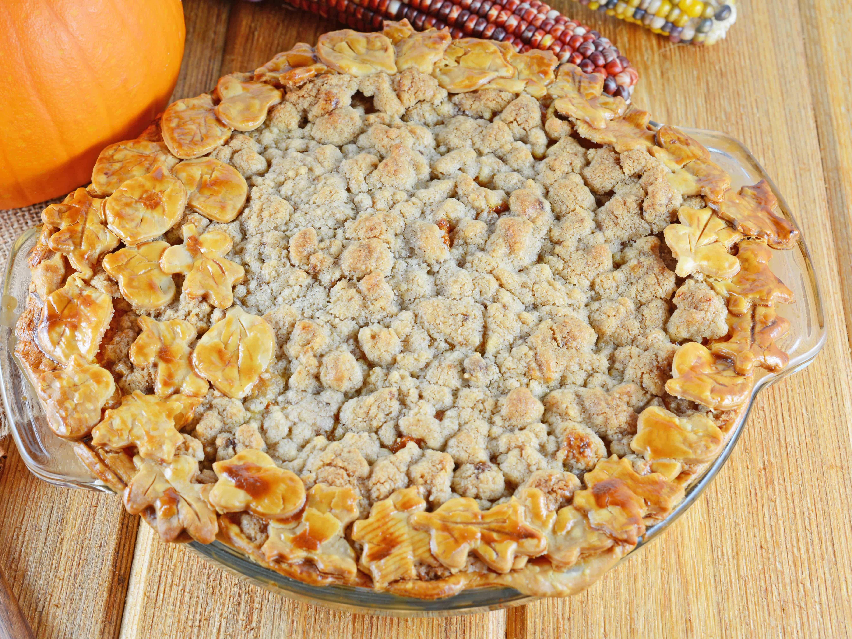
> Looking at this photo, what's the depth of the egg-washed crust at pixel (408, 314)? I need it in m.
0.358 m.
> Looking at this photo, what's the depth of the leaf-shaped pie crust cutout at pixel (480, 533)? I need it in m.
0.312 m.
> Looking at this photo, what's the depth of the surface at (35, 444)? I need it in m.
0.352 m.
> Looking at this photo, what's the depth of the surface at (210, 426)? I need it in m.
0.340 m.
> Looking at this photo, what's the depth of the surface at (805, 325)? I need it in m.
0.368 m.
> Looking at this photo, what's the depth of the surface at (430, 391)? I need it in m.
0.344 m.
> What's the spatial distance between the leaf-shaped pie crust cutout at pixel (480, 533) and the egg-washed crust at pixel (408, 314)? I need it in m.
0.079 m.
> Give the 3D distance separating the surface at (805, 325) and the surface at (35, 444). I need it in m.
0.254 m.
